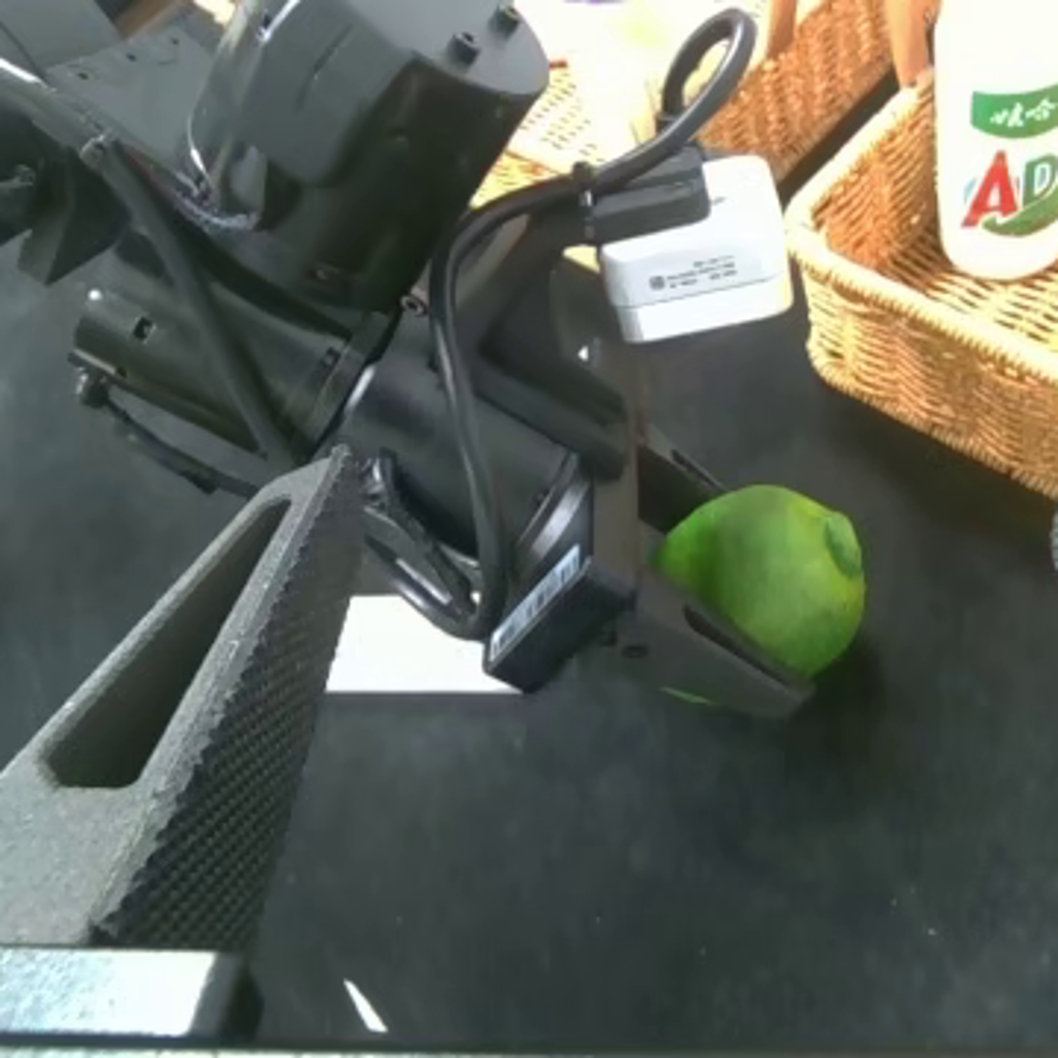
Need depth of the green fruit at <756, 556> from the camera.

27.9 cm.

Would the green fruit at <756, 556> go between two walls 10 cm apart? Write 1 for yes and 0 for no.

1

